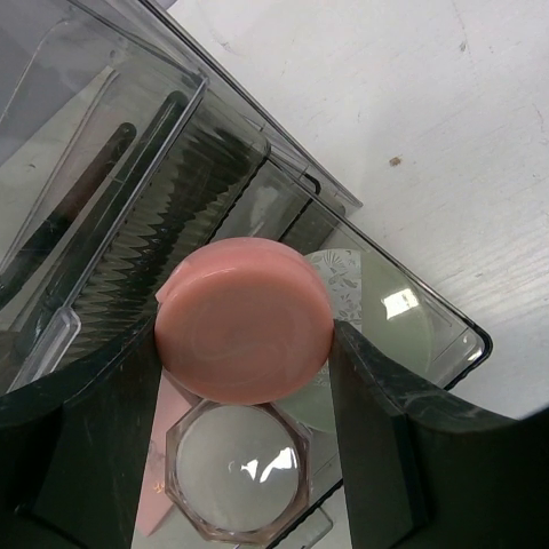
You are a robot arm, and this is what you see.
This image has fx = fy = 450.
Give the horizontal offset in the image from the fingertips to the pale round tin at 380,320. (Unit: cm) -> My estimate is 5.2 centimeters right.
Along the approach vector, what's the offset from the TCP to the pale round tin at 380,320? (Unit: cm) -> 1.8 centimeters from the fingertips.
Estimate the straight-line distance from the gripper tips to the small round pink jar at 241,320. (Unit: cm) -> I'd put it at 1.8 centimeters.
